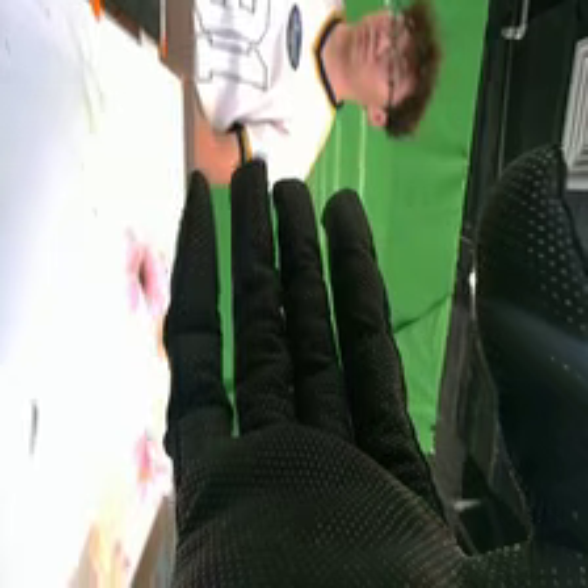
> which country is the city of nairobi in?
kenya
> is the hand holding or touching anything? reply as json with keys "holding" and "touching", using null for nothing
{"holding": null, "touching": null}
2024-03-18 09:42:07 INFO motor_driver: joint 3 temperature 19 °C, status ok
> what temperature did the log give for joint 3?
19 °c
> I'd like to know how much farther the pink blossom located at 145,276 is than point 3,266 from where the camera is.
5.9 inches.
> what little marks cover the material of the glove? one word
dots
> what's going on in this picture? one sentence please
a black gloved hand is held open in front of the camera, with a person in a white jersey and glasses by a green backdrop and a bright white surface with pink flowers off to the side.
